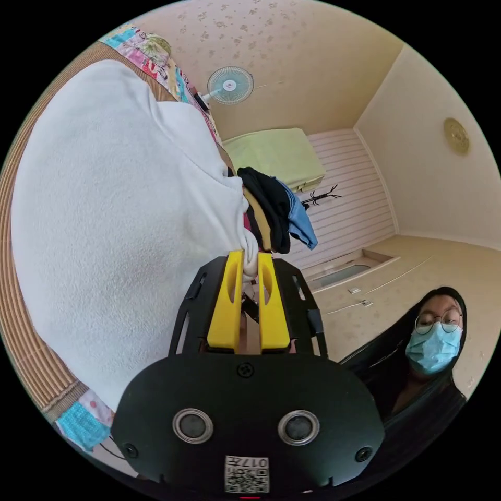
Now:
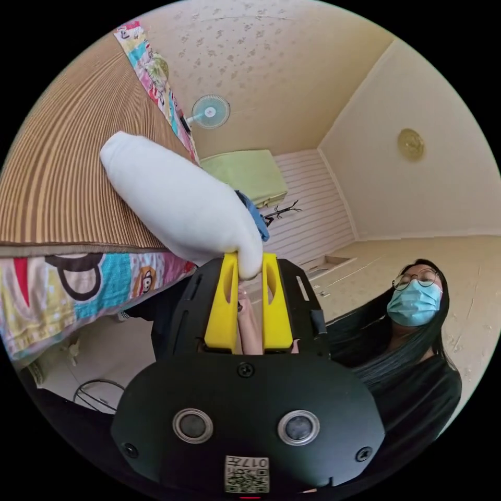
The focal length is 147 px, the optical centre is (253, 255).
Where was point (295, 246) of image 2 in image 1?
[331, 236]
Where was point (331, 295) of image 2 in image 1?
[374, 303]
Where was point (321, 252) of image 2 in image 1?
[359, 245]
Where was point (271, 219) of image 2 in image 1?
[306, 206]
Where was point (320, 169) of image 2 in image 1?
[359, 150]
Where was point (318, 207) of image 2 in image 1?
[357, 194]
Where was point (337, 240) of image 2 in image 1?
[377, 232]
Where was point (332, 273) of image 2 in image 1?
[373, 273]
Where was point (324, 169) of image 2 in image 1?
[363, 151]
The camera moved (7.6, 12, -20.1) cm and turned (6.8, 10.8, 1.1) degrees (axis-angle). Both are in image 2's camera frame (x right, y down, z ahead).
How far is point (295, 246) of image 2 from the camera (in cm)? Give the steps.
Match in image 1: (331, 236)
Lens distortion: too large to triangulate
Depth: about 261.4 cm
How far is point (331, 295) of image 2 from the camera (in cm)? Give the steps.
Match in image 1: (374, 303)
Lens distortion: too large to triangulate
Depth: about 122.5 cm
